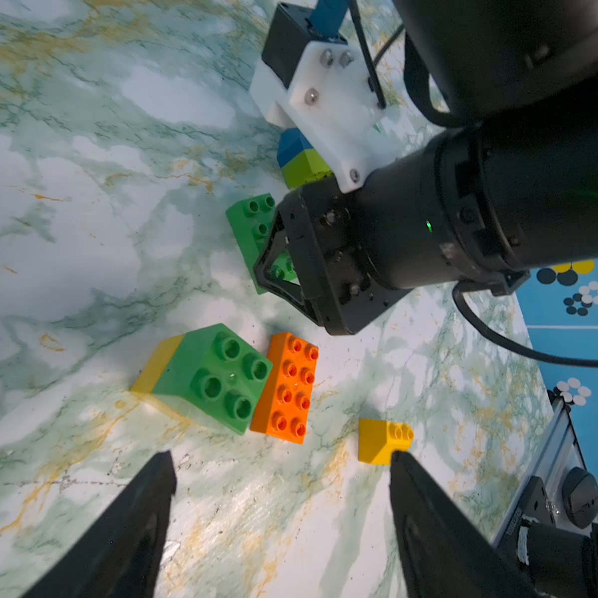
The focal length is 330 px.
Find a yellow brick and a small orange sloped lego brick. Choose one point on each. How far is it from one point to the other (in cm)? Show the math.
Yellow brick: pixel (384, 437), depth ≈ 26.1 cm
Small orange sloped lego brick: pixel (281, 414), depth ≈ 21.4 cm
Offset across the image ≈ 8.8 cm
Depth offset = 26.1 - 21.4 = 4.7 cm
Distance = √(offset across the image² + depth offset²) = √(8.8² + 4.7²) = 10.0 cm
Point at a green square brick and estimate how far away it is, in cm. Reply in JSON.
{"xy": [215, 374], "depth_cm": 13.0}
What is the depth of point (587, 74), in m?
0.07
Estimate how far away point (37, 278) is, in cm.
16.8
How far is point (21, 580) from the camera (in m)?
0.14
